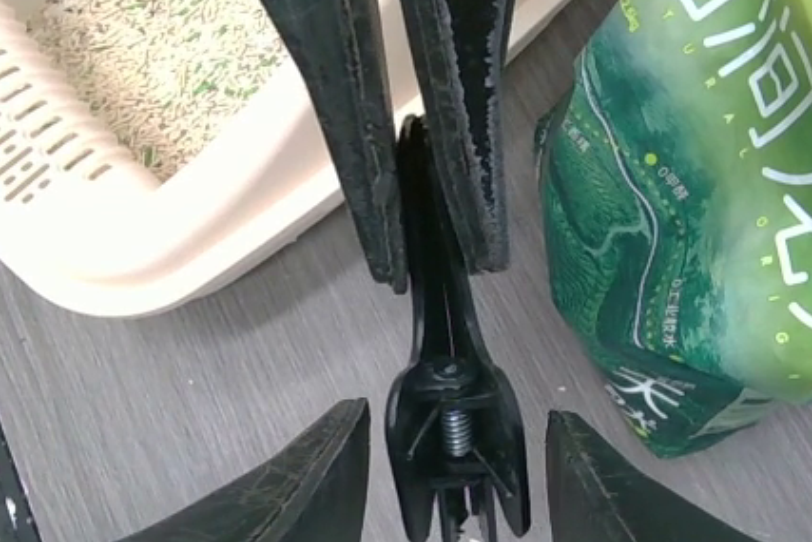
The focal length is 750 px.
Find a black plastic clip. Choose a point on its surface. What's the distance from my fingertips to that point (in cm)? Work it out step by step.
Where the fingertips would meet: at (454, 426), depth ≈ 14.9 cm
Black plastic clip: at (455, 432), depth ≈ 13.7 cm
Forward = object depth − fingertip depth = 13.7 − 14.9 = -1.2 cm
Right of the fingertips ≈ 0.0 cm
Down from the fingertips ≈ 0.0 cm
Distance = √(forward² + right² + down²) = √((-1.2)² + 0.0² + 0.0²) = 1.2 cm
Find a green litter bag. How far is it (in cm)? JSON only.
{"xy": [776, 227], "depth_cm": 25.1}
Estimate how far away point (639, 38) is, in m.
0.270
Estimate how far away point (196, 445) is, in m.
0.407
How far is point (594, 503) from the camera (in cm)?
9.6
